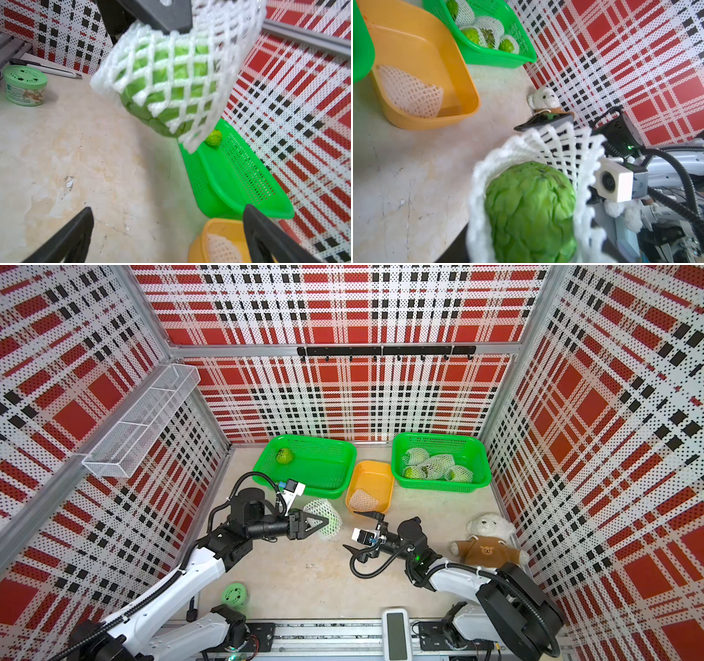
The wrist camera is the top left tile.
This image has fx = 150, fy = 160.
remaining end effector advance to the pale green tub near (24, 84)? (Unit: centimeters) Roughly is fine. That'd be 24 centimeters.
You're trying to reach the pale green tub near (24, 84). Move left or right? Left, as far as I can tell.
